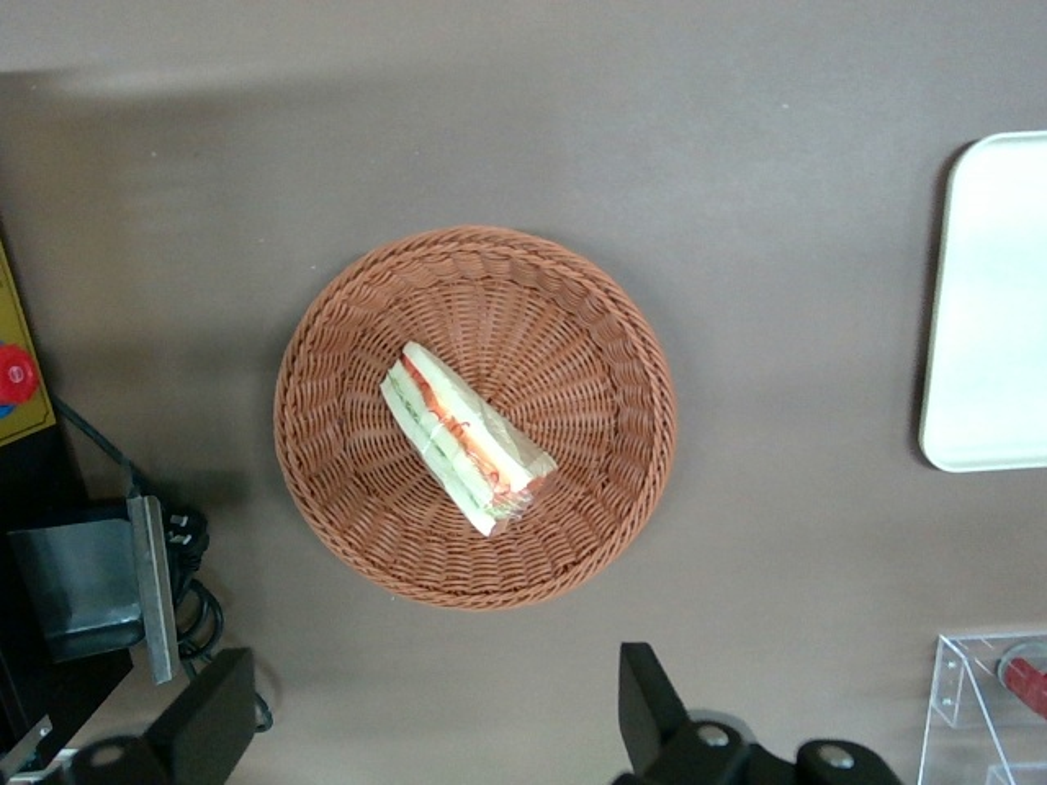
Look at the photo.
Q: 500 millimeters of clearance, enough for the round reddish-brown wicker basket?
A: yes
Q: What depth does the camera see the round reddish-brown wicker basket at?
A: About 481 millimeters from the camera.
